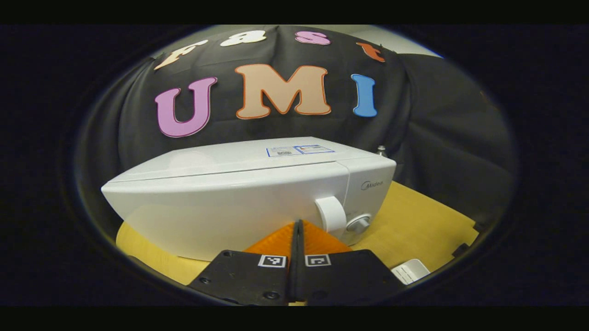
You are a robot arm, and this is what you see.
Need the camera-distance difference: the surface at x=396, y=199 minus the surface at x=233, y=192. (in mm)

284

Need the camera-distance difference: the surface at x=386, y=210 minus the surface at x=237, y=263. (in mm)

282

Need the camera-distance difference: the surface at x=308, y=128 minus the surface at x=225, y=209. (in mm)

428

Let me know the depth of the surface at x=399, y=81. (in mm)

472

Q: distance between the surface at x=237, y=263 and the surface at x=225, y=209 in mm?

62

